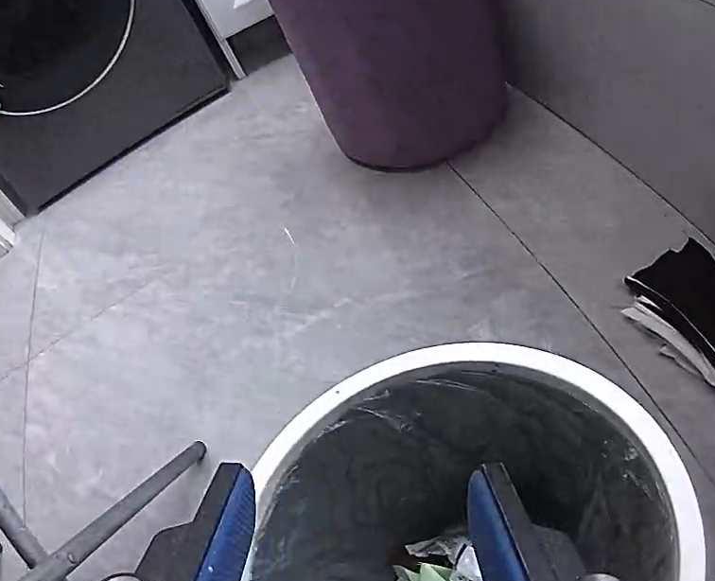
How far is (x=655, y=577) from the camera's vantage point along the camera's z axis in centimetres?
24.0

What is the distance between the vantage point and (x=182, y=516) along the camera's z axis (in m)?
0.629

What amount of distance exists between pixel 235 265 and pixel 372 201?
0.759 feet

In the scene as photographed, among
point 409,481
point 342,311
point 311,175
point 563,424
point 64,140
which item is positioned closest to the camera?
point 563,424

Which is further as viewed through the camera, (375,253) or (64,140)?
(64,140)

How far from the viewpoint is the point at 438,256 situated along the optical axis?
0.758 m

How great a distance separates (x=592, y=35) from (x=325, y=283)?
487mm

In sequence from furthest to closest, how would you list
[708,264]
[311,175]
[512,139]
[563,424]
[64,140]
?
1. [64,140]
2. [311,175]
3. [512,139]
4. [708,264]
5. [563,424]

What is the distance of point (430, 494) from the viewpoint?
41.2 centimetres

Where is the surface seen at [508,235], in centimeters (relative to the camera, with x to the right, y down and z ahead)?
(19.5, -7.3, 73.7)

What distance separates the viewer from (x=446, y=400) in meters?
0.347

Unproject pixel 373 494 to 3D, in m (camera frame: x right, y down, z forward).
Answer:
(0.011, 0.139, 0.380)

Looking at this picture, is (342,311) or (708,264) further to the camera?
(342,311)

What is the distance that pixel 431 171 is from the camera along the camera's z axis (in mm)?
872

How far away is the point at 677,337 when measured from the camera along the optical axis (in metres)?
0.548

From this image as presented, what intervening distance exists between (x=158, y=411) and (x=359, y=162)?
50.1cm

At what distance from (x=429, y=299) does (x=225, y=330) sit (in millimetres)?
295

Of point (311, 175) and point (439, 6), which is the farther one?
point (311, 175)

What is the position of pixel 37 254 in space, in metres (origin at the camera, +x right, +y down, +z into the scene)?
(-0.726, -0.093, 1.182)

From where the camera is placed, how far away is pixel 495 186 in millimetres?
802

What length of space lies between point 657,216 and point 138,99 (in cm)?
110.6

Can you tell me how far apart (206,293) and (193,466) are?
0.958 feet

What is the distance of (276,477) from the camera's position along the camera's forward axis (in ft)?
1.055
